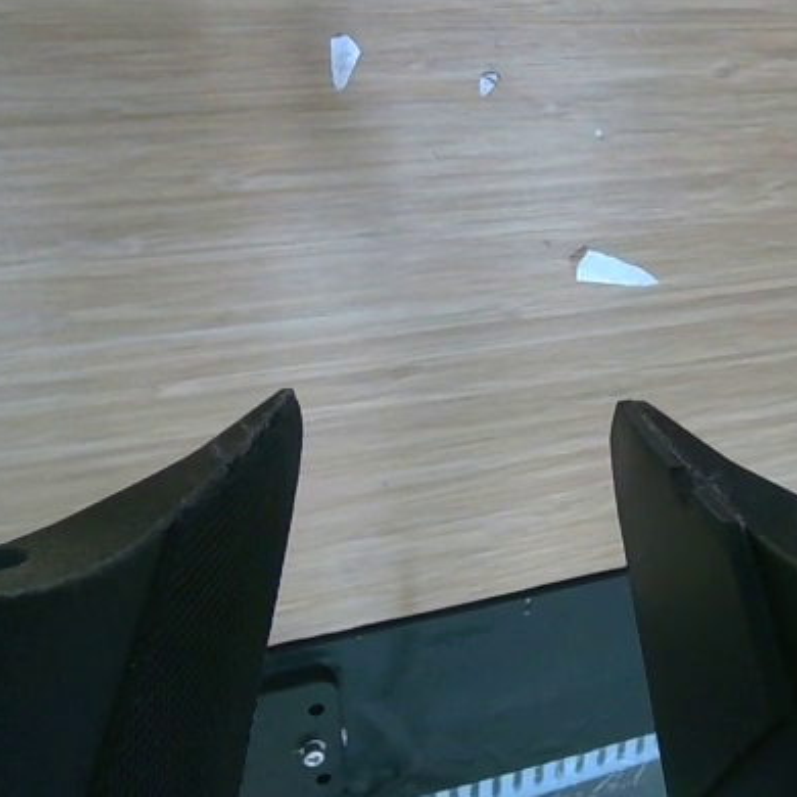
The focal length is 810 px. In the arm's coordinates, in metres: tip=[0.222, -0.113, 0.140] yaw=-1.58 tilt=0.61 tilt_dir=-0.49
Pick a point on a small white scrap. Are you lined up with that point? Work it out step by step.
Small white scrap: at (597, 266)
Going straight down, the gripper lands at: (345, 238)
Gap right in the picture ≈ 0.093 m
Gap up in the picture ≈ -0.019 m
Picture right, in the arm's axes = (cos(yaw), sin(yaw)) = (cos(-1.58), sin(-1.58)) = (-0.009, -1.000)
Picture up, in the arm's axes = (-sin(yaw), cos(yaw)) = (1.000, -0.009)
Move = gap right * picture right + gap up * picture up = 0.093 * (-0.009, -1.000) + (-0.019) * (1.000, -0.009) = (-0.020, -0.093) m
Target = tip + move = (0.222, -0.113) + (-0.020, -0.093) = (0.202, -0.206) m
Length of the move = sqrt((-0.020)^2 + (-0.093)^2) = 0.095 m
Lined up (within 0.02 m)? 0.095 >= 0.02, so no
